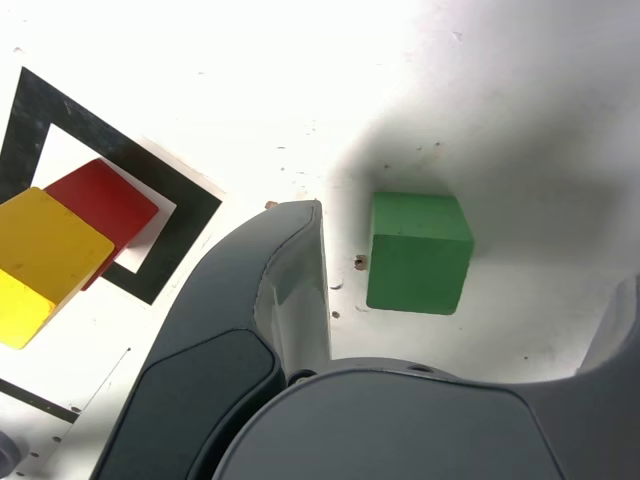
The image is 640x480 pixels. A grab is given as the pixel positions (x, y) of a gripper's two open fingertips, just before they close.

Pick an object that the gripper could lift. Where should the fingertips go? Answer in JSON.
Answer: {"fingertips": [[347, 235], [477, 244]]}

